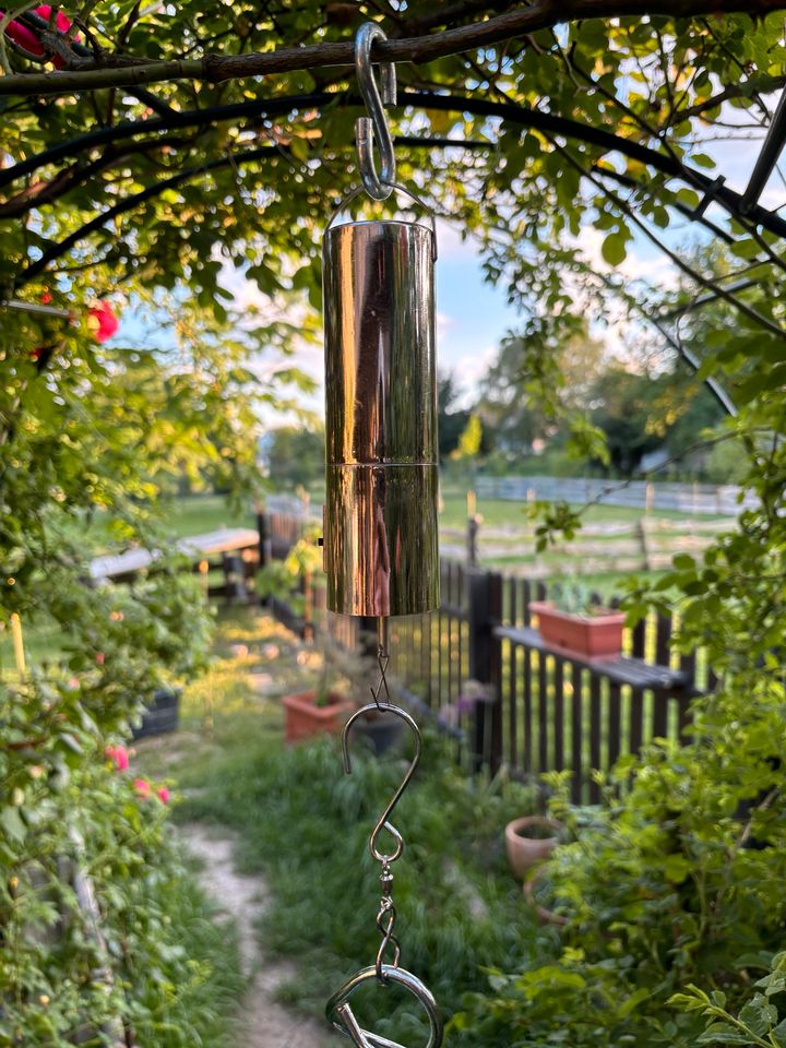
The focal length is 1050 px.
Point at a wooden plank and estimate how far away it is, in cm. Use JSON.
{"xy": [603, 665], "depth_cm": 334.1}
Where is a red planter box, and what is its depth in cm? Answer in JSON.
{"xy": [581, 630], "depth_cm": 335.2}
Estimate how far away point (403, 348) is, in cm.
135.9
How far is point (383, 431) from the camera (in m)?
1.355
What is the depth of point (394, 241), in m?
1.355
